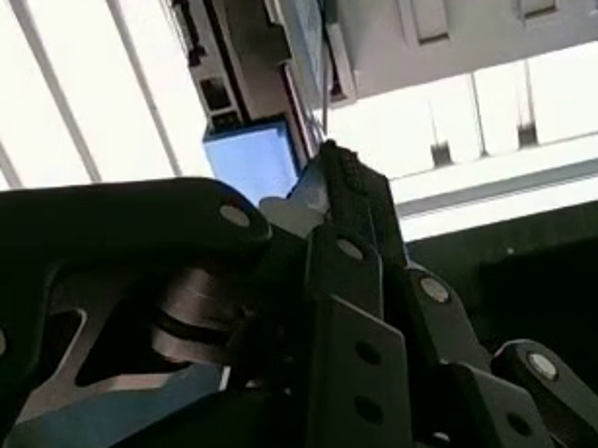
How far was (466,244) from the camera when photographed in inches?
53.45

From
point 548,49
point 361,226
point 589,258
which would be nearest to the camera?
point 361,226

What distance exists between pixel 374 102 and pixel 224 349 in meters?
0.252

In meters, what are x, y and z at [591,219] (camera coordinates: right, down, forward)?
(0.501, -0.008, 1.327)

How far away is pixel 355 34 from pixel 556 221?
1.091 meters

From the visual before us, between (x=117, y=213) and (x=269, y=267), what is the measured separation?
2.5 cm

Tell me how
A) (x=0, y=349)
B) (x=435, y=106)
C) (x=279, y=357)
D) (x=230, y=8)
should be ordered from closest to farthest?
(x=0, y=349) < (x=279, y=357) < (x=230, y=8) < (x=435, y=106)

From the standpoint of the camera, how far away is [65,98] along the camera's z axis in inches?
13.72

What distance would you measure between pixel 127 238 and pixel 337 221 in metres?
0.047

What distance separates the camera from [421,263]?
54.29 inches

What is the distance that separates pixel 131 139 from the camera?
35.9cm

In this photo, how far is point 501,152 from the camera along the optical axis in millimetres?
362

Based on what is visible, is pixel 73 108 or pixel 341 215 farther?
pixel 73 108

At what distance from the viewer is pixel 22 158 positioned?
0.364 meters

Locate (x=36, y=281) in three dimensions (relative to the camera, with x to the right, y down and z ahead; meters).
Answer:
(-0.029, 0.006, 0.084)

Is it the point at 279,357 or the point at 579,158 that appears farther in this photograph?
the point at 579,158

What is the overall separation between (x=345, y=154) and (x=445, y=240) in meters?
1.224

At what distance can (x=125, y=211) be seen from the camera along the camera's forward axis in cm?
10.2

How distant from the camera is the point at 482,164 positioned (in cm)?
36.3

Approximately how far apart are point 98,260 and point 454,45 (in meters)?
0.260

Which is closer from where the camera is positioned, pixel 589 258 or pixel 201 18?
pixel 201 18

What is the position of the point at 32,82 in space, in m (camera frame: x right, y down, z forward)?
(-0.119, -0.063, 0.345)

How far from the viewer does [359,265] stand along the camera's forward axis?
0.116m
